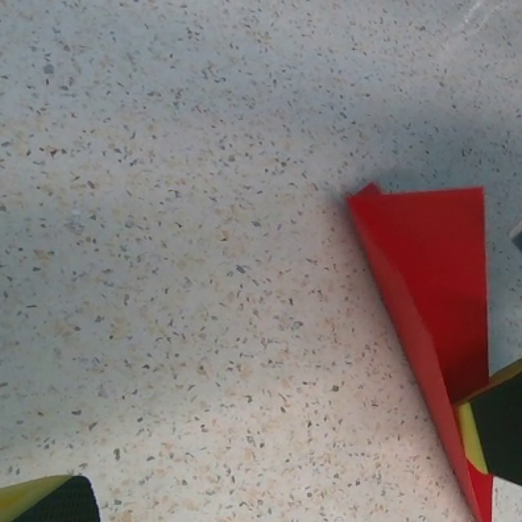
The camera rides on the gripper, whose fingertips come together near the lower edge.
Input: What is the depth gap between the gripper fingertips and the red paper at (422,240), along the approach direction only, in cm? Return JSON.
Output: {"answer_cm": 21.1}
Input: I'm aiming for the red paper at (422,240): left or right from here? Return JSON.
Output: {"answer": "right"}
